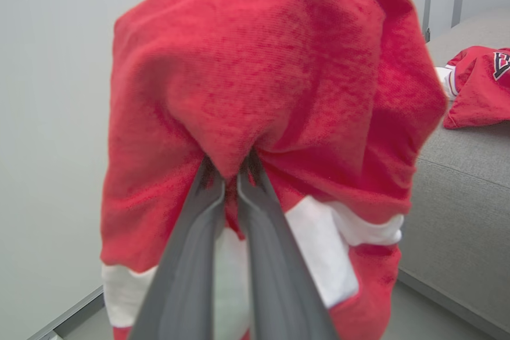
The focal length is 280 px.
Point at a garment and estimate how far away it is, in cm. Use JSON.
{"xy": [272, 61], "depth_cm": 7.9}
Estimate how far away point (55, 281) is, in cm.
57.5
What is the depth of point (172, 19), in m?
0.085
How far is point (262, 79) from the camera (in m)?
0.079
